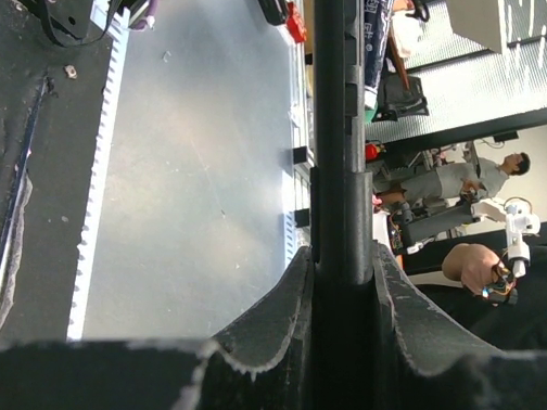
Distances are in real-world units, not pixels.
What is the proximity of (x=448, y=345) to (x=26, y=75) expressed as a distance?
34.7 cm

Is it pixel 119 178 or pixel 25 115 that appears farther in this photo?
pixel 119 178

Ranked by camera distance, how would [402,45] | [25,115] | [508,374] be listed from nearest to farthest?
[508,374], [25,115], [402,45]

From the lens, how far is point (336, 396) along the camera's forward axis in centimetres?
10.2

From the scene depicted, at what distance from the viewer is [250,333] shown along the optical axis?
0.080m

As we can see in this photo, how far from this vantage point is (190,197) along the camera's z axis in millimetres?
490

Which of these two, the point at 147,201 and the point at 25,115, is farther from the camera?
the point at 147,201

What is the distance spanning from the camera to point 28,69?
13.42 inches

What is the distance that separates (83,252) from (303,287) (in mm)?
285

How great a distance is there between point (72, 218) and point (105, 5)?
19.5 centimetres

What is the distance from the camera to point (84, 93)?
1.252 ft

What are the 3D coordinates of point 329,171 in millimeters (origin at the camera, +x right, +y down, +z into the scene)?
(12, -7, 100)

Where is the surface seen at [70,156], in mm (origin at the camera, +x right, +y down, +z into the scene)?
(-142, -35, 357)

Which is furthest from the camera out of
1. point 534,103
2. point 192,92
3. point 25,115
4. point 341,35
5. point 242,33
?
point 534,103

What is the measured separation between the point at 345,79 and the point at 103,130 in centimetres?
33.2

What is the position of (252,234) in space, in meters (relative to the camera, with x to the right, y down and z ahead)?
(-0.024, 0.037, 0.599)

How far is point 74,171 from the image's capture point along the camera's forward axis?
35.9 centimetres

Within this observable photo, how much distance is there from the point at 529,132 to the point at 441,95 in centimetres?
86.3

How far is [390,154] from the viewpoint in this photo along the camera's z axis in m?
4.300

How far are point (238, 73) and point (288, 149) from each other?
169mm

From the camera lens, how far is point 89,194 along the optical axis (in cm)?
36.7

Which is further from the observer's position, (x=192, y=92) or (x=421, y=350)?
(x=192, y=92)

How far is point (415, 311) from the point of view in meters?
0.087
